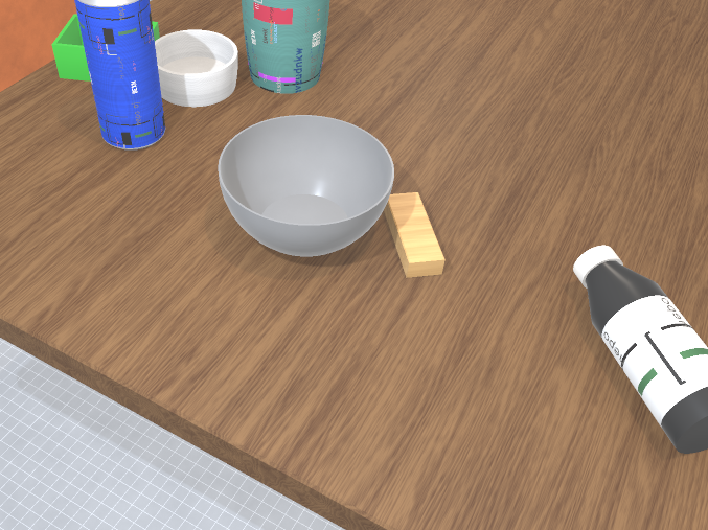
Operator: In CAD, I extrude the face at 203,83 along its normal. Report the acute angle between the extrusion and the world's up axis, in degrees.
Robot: 88 deg
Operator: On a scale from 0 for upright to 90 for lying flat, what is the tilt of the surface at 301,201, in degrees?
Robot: 90 deg
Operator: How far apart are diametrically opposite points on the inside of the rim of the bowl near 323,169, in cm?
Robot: 12.1 centimeters
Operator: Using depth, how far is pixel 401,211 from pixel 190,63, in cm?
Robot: 27.9 centimeters
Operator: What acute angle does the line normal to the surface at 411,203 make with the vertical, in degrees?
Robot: 0 deg
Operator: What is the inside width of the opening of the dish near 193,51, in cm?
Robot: 7.3 centimeters
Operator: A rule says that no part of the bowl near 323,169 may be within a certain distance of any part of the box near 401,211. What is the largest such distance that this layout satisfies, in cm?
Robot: 1.3 centimeters
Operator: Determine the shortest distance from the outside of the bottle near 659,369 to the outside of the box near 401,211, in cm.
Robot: 8.8 centimeters
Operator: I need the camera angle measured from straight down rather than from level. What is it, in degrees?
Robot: 44 deg
